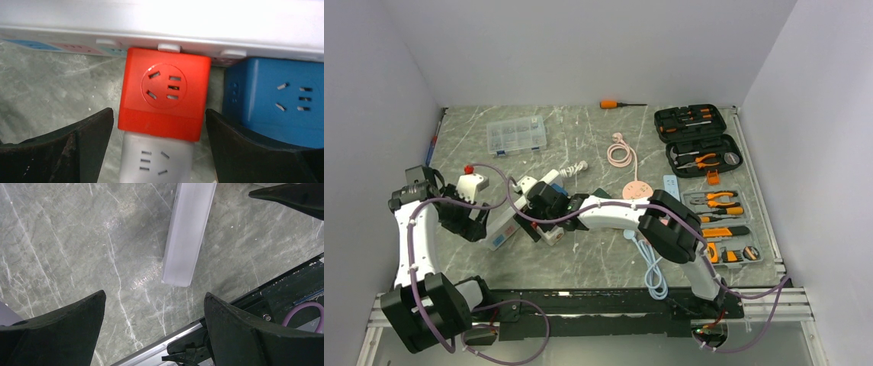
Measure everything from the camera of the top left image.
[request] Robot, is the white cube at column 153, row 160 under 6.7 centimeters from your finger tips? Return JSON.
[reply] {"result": true}
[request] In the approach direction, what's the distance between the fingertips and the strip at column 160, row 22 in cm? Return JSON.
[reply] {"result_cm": 0.9}
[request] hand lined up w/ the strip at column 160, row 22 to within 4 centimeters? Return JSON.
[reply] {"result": false}
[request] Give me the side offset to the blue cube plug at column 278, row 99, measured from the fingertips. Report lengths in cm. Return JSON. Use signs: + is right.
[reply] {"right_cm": 8.1}
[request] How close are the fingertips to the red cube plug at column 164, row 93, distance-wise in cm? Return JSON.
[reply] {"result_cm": 4.1}
